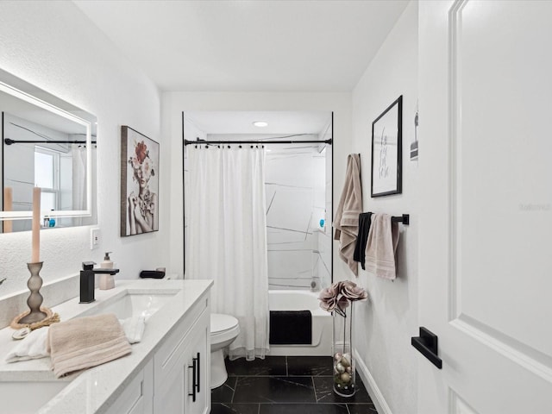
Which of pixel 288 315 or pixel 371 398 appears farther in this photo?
pixel 288 315

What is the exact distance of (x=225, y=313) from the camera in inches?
110

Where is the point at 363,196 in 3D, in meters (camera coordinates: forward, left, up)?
(2.52, -0.68, 0.08)

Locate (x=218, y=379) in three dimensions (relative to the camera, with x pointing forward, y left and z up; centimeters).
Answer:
(237, 42, -127)

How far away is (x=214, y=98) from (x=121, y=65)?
89cm

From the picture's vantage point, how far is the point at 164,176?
9.38 feet

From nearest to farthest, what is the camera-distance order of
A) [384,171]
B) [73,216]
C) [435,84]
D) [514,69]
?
[514,69] → [435,84] → [73,216] → [384,171]

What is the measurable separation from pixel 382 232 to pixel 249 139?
8.46 ft

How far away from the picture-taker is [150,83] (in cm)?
258

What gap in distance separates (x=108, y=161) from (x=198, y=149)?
100 cm

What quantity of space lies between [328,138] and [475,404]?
9.89 feet

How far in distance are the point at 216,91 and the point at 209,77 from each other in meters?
0.32

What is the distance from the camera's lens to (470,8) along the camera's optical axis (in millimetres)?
708

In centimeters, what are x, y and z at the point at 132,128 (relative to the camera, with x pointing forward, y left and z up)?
(221, 98, 53)

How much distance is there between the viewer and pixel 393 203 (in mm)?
1865

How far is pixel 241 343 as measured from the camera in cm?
281

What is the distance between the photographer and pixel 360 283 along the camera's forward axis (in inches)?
103

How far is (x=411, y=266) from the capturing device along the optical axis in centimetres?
160

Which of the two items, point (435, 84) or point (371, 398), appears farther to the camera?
point (371, 398)

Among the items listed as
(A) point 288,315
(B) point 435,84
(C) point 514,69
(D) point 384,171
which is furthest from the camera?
(A) point 288,315

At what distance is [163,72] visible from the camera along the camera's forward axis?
95.7 inches

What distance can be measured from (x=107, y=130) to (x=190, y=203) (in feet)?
3.49

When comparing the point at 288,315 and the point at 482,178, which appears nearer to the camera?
the point at 482,178
